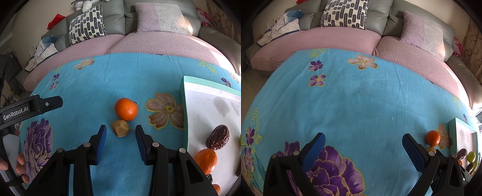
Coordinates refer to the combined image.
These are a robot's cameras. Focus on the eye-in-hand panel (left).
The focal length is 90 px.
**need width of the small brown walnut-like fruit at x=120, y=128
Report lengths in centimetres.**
2.3 cm

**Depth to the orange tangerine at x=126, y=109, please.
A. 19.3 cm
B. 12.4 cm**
B

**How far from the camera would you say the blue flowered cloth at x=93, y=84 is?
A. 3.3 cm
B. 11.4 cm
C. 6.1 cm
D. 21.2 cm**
D

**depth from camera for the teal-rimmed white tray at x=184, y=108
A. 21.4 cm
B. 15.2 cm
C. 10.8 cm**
C

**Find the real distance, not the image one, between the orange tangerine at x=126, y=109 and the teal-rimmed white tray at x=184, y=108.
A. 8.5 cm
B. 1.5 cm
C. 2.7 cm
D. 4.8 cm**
A

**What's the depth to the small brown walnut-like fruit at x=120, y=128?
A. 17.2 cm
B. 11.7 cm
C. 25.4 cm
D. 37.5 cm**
B

